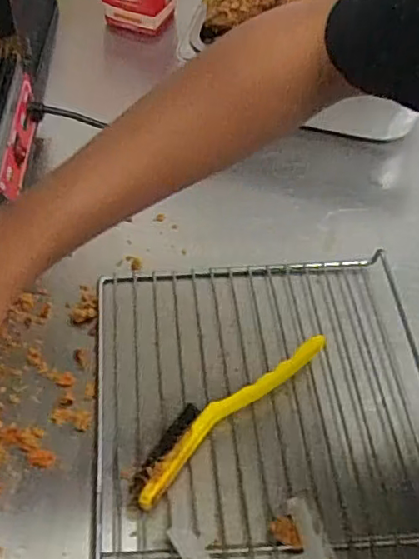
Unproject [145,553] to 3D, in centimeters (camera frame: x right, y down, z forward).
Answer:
(-5.2, 21.6, 48.8)

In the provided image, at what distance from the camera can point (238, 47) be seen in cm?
35.7

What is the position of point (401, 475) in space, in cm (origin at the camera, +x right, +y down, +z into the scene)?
(16.1, 16.4, 53.3)

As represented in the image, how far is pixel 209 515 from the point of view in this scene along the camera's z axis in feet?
1.659

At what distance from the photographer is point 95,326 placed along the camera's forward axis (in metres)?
0.589

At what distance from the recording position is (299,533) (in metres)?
0.502

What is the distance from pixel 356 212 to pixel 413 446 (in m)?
0.278

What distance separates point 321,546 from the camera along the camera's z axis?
498 mm

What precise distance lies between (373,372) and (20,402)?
33.4 centimetres

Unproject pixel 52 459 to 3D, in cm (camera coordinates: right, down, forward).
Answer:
(-13.7, 15.6, 52.3)

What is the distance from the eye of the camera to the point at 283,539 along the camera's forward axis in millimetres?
483

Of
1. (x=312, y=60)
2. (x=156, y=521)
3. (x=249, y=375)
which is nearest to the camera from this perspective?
(x=312, y=60)

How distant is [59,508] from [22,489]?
3.6 centimetres

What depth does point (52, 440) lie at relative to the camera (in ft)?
1.744

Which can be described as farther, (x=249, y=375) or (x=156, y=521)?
(x=249, y=375)

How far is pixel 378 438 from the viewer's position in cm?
54.9

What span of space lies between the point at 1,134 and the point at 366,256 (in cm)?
40.7

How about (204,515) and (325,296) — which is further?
(325,296)

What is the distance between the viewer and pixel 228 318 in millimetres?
613

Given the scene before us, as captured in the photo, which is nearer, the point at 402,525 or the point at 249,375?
the point at 402,525

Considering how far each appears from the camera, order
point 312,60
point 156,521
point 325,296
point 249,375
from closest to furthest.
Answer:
point 312,60 < point 156,521 < point 249,375 < point 325,296

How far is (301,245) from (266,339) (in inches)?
5.12

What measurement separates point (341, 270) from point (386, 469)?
0.689 ft
